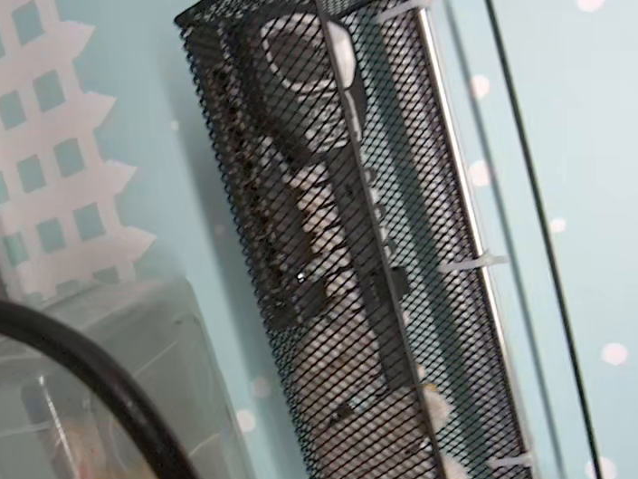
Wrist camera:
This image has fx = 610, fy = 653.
Verify: the spot at pixel (592, 88) has smaller depth from the camera than the spot at pixel (393, 435). (yes/no) Answer: No
Out of the spot at pixel (319, 148) and the spot at pixel (549, 179), which one is the farther away? Tell me briefly. Answer: That would be the spot at pixel (549, 179).
Camera distance of the spot at pixel (265, 203) in inches? Tell me briefly. Answer: 13.1 inches.
closer one? the spot at pixel (607, 119) / the spot at pixel (70, 288)
Tell me briefly. Answer: Going with the spot at pixel (607, 119).
The spot at pixel (549, 179) to the spot at pixel (393, 435), how far in inches? Tell me briefly. Answer: My estimate is 9.0 inches.
